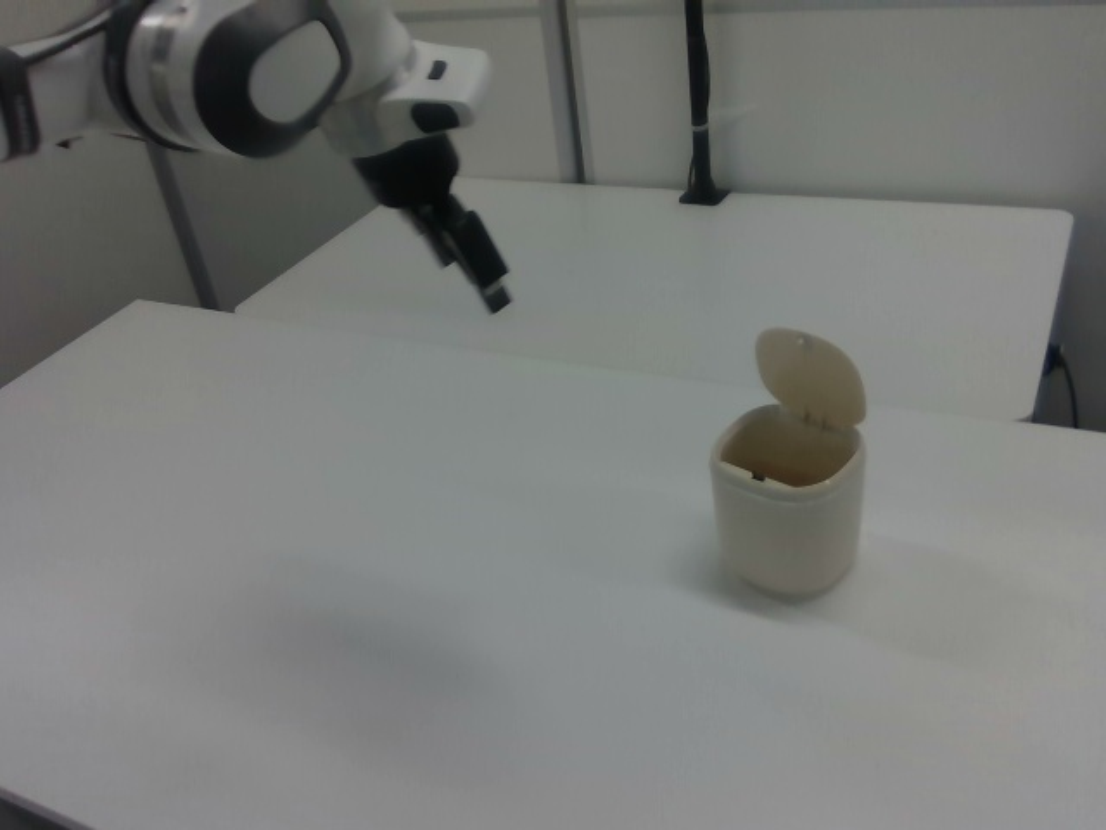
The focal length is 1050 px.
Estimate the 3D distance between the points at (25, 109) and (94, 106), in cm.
4.9
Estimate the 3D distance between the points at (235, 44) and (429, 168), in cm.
18.7
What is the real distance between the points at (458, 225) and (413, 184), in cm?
4.5
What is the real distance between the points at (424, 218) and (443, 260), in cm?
10.5
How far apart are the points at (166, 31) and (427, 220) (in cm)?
24.1
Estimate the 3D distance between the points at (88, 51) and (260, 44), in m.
0.134
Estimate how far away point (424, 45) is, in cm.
75.1
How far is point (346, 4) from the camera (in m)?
0.674
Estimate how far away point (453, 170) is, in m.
0.795
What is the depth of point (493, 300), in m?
0.846
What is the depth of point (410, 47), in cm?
73.2
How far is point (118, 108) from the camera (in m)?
0.686
